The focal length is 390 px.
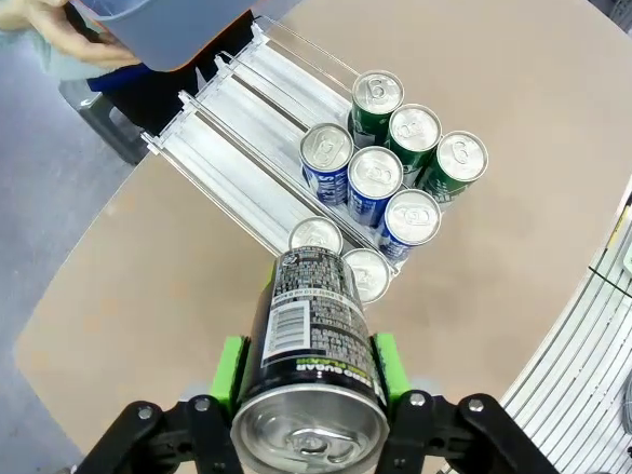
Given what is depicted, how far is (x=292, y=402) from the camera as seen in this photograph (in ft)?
0.33

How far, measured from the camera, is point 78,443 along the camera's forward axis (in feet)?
1.54

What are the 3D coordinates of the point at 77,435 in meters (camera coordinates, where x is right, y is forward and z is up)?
(-0.372, 0.471, -0.312)

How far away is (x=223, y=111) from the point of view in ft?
1.72

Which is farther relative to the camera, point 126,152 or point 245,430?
point 126,152

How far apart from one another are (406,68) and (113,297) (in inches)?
21.05

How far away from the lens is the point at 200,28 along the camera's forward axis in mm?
278

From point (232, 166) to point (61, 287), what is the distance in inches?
13.02

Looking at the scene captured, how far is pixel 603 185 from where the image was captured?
473 millimetres

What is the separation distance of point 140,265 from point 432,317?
396 millimetres

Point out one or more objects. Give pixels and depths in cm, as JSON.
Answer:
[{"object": "held can", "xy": [310, 353], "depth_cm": 11.0}]

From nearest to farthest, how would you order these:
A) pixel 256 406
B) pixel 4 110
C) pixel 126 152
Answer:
pixel 256 406, pixel 126 152, pixel 4 110

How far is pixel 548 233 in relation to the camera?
0.47 metres

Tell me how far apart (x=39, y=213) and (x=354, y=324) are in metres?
1.89

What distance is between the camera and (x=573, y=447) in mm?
532

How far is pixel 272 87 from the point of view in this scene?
0.52 metres

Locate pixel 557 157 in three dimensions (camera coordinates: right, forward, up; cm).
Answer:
(35.4, 48.5, 11.6)

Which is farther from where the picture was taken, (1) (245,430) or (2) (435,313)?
(2) (435,313)
